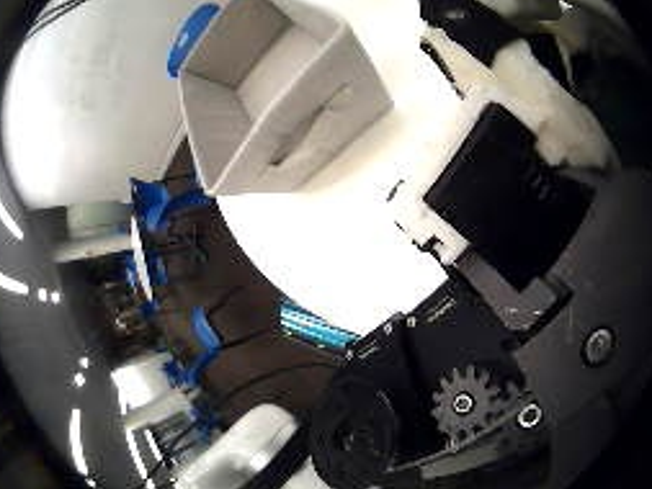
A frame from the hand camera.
**Question:** How far is the point at (210, 220) from where the picture was taken? Reply in plain English.
**Answer:** The scene depth at the point at (210, 220) is 2130 millimeters.

**Question:** what is distance of the point at (220, 109) to the camera
Reply in plain English.
**Answer:** The distance between the camera and the point at (220, 109) comes out to 282 millimeters.

**Question:** Which is the more faraway one, the point at (313, 63) or the point at (364, 284)? Reply in plain English.
**Answer:** Looking at the point at (313, 63) and the point at (364, 284), the one further back is the point at (364, 284).

**Question:** What depth would a depth sensor at the camera report for the point at (369, 325)? Reply in plain English.
**Answer:** In this image, the depth of the point at (369, 325) is roughly 314 millimeters.

**Question:** Tell me the distance between the point at (364, 284) and the point at (300, 99). Reply in plain English.
**Answer:** The point at (300, 99) lies at a distance from the point at (364, 284) of about 265 millimeters.

